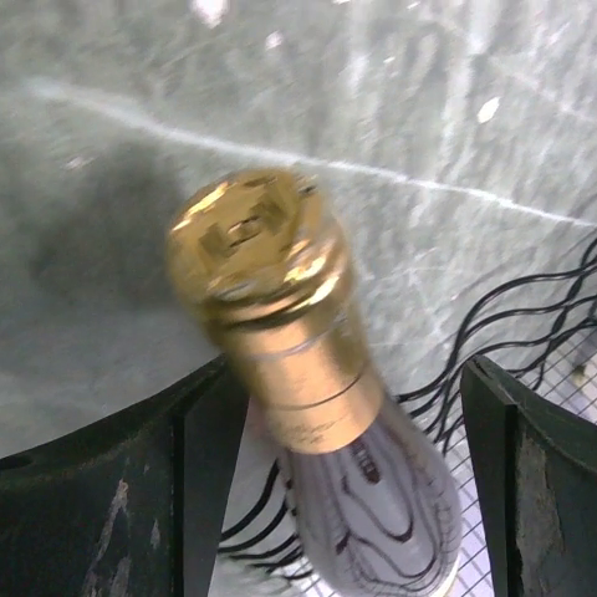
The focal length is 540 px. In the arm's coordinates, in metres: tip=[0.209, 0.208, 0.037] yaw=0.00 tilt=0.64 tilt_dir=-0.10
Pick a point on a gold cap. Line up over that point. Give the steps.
Gold cap: at (261, 274)
Where the gripper would land: (295, 291)
Offset right in the image: about -0.022 m
Offset up in the image: about 0.066 m
Image right, in the arm's axes = (cos(yaw), sin(yaw)) = (cos(0.00), sin(0.00)) = (1.000, 0.000)
Image up, in the arm's axes = (-sin(yaw), cos(yaw)) = (0.000, 1.000)
Move = offset right * image right + offset up * image up = -0.022 * (1.000, 0.000) + 0.066 * (0.000, 1.000) = (-0.022, 0.066) m
Goal = tip + move = (0.209, 0.208) + (-0.022, 0.066) = (0.187, 0.274) m
Length of the move = sqrt((-0.022)^2 + 0.066^2) = 0.070 m
Already lined up (within 0.02 m)? 0.070 >= 0.02, so no
